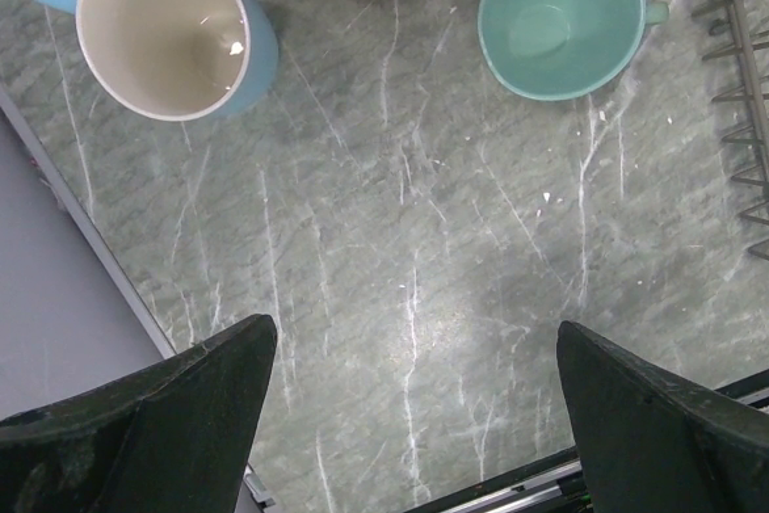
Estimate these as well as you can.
- If the picture were reflected across its vertical centre line, is the light blue mug seen at (179,43) then to the right or left of the mint green mug seen at (564,11)?
- right
- Suppose the picture is mirrored left-to-right. Is the light blue mug seen at (179,43) then to the left or right of the mint green mug seen at (564,11)?
- right
